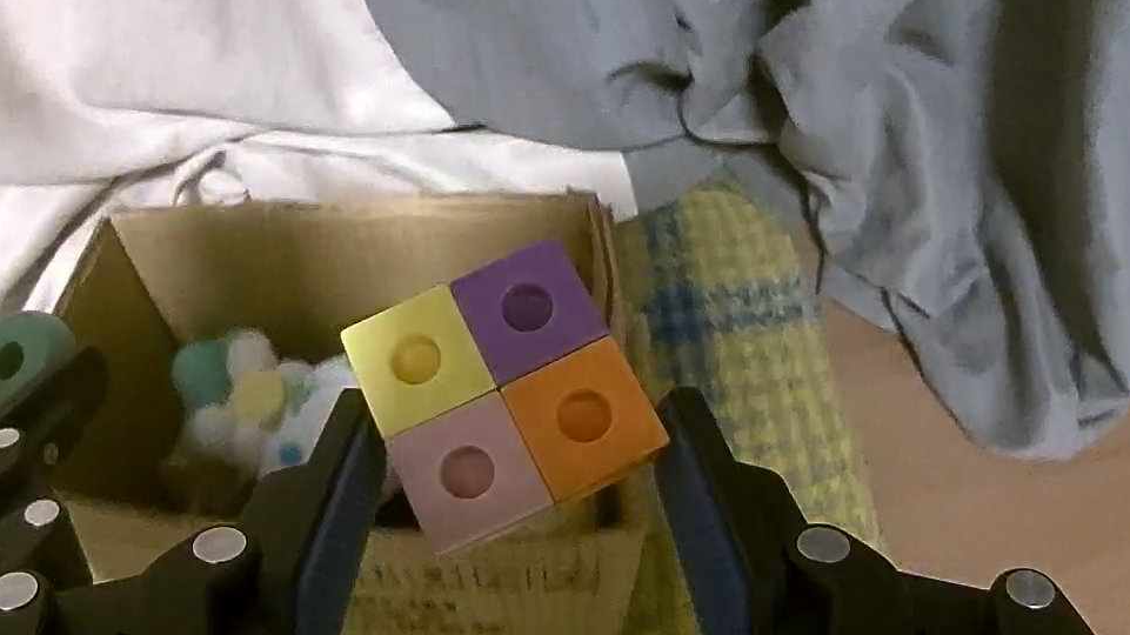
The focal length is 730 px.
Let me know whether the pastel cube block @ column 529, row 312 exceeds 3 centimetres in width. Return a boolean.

false

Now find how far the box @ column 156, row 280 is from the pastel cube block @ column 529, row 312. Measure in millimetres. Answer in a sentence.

As the crow flies, the pastel cube block @ column 529, row 312 to the box @ column 156, row 280 is 278 millimetres.

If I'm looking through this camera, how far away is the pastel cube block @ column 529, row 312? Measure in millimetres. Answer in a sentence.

The distance from the camera to the pastel cube block @ column 529, row 312 is 115 millimetres.

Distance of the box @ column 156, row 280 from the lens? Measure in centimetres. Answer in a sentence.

The box @ column 156, row 280 sits 32.7 centimetres from the camera.

